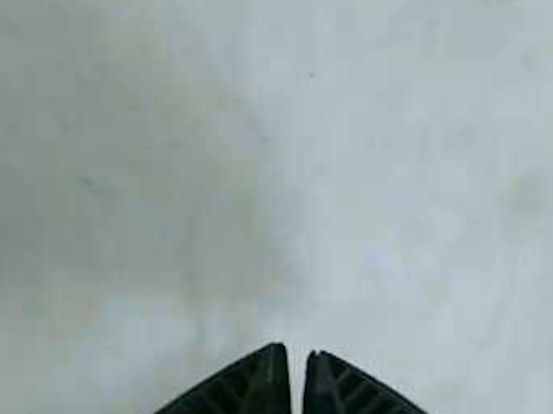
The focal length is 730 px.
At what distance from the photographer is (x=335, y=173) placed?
0.128 meters

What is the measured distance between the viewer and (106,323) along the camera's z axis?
0.460 ft

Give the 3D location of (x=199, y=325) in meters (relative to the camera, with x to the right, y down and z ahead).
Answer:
(-0.014, 0.022, 0.138)

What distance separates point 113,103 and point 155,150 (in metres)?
0.010

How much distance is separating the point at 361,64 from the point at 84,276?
63 millimetres

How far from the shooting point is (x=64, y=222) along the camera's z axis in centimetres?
13.6

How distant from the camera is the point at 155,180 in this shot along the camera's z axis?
13.2cm

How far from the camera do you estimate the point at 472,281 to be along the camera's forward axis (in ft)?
0.428

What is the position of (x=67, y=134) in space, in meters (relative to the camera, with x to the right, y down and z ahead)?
(-0.036, -0.012, 0.131)

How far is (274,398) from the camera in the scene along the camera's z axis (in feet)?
0.380

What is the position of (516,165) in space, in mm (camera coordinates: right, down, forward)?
(41, -7, 124)

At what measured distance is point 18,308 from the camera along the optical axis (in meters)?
0.141

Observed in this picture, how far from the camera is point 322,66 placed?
124 millimetres

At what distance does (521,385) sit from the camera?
0.443 ft

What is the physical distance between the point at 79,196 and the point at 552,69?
0.275 ft

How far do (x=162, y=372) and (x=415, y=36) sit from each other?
7.7 cm

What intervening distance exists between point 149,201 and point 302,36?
39mm
